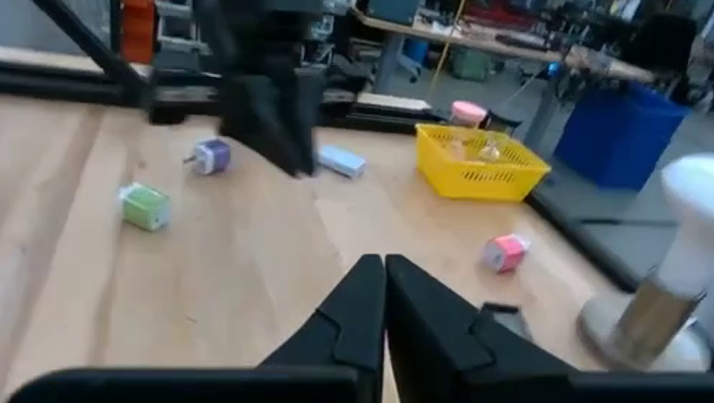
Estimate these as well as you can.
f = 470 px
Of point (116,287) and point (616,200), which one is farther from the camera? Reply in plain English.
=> In terms of distance to the camera, between point (616,200) and point (116,287) the larger belongs to point (616,200).
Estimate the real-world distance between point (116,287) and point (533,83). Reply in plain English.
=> As the crow flies, point (116,287) to point (533,83) is 474.9 centimetres.
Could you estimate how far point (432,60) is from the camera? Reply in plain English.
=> In this image, the depth of point (432,60) is roughly 434.9 centimetres.
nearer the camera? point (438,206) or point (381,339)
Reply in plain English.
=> Of point (438,206) and point (381,339), the one in front from the camera's view is point (381,339).
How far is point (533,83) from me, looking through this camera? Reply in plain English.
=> The camera's distance to point (533,83) comes out to 454.0 centimetres.
